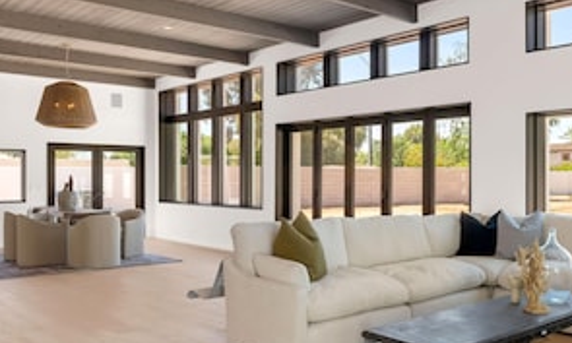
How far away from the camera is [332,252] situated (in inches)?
184

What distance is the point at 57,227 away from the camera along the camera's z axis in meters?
8.84

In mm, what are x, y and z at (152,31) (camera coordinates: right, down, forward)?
(-1764, -1928, 8983)

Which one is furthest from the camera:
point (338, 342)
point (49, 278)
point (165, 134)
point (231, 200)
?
point (165, 134)

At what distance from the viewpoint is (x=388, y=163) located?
7.32m

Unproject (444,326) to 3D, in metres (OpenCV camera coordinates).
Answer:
(0.88, 0.86, 3.17)

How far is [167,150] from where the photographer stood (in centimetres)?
1211

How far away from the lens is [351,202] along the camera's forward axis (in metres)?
7.94

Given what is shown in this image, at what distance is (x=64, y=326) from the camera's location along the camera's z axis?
5.29 meters

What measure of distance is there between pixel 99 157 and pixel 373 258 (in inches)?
328

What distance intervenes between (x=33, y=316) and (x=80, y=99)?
8.78ft

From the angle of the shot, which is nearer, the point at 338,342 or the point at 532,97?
the point at 338,342

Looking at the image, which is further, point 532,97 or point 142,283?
point 142,283

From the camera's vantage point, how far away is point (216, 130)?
422 inches

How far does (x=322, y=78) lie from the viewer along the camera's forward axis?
27.7 ft

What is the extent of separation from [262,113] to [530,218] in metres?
5.21

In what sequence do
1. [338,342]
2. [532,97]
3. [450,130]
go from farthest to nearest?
[450,130], [532,97], [338,342]

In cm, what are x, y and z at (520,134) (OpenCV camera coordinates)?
(233, -38, 562)

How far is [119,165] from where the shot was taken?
12356 millimetres

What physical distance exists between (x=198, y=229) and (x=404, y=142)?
16.2 ft

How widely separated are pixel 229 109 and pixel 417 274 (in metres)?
6.38

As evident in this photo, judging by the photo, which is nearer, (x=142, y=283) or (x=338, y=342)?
(x=338, y=342)

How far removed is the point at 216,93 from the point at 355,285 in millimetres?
7192
